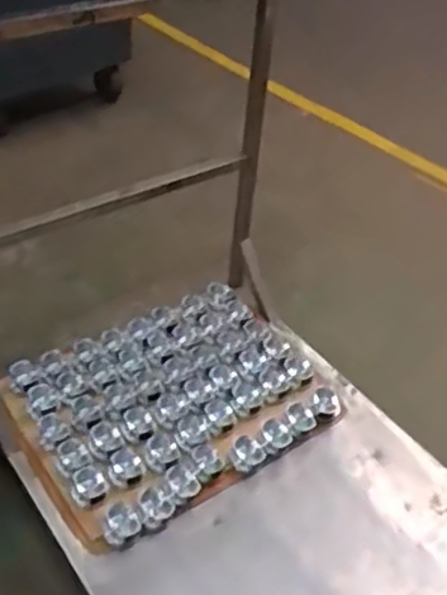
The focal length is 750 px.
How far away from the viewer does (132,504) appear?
1446 mm

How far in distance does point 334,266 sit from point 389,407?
1.388ft

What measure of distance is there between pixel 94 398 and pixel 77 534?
0.31m

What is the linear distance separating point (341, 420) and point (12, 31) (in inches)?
39.95

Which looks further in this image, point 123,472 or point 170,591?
point 123,472

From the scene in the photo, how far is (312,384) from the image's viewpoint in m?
1.67

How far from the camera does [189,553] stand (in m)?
1.39

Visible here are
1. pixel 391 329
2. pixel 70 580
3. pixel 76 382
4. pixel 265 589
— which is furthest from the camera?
pixel 391 329

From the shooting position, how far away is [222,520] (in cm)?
147.5

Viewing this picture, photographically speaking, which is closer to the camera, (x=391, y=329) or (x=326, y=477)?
(x=326, y=477)

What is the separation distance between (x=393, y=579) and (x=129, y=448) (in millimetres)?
564

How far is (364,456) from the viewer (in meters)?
1.57

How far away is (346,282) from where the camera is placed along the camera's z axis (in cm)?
201.5

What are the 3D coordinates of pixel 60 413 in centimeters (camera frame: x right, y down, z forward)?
(-34.6, 24.6, 160.0)

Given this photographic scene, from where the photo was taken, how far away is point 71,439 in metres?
1.54

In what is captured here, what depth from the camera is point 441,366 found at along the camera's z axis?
2069 millimetres

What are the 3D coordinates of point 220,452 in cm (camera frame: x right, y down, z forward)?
(-0.5, 31.6, 153.0)

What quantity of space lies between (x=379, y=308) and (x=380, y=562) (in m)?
0.82

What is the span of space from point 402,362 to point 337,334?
0.654 feet

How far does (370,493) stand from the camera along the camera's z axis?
1.52 metres

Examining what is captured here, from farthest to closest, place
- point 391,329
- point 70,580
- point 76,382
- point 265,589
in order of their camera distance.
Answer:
point 391,329 → point 76,382 → point 70,580 → point 265,589

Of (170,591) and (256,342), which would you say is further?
(256,342)

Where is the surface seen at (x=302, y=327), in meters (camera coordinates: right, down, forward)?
(0.215, 0.082, 2.041)
